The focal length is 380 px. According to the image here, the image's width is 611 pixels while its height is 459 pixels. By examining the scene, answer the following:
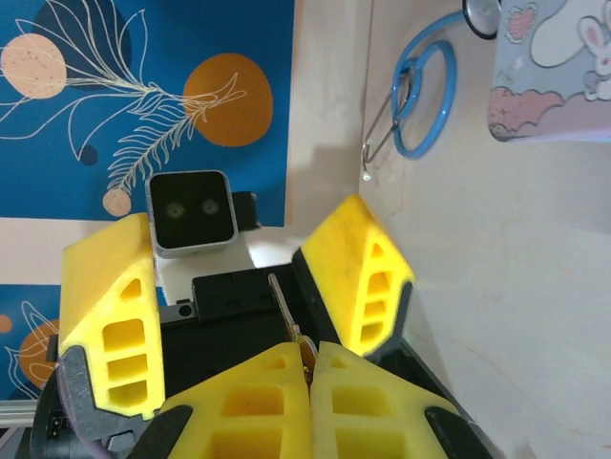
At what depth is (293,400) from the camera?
0.215ft

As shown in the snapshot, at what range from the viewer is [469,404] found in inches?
12.44

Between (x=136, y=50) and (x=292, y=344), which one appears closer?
(x=292, y=344)

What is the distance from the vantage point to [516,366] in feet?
0.854

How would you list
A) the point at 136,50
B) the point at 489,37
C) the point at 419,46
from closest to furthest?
the point at 489,37
the point at 419,46
the point at 136,50

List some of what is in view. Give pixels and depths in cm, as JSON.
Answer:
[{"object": "key", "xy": [284, 306], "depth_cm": 17.7}]

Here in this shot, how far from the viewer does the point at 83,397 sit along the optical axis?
4.25 inches

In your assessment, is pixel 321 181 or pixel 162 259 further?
pixel 321 181

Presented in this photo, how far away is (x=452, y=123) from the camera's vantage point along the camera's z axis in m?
0.360

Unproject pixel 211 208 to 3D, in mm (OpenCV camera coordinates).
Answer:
(-50, -11, 204)

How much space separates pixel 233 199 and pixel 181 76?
544mm

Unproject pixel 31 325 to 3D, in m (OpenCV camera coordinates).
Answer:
(-0.524, 0.184, 0.713)

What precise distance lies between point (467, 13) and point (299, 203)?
46.0 centimetres

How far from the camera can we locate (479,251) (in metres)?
0.310

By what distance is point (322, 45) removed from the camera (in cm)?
67.9

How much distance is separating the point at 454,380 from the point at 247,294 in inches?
9.91

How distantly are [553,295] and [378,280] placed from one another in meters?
0.159

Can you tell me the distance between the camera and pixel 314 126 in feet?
2.302
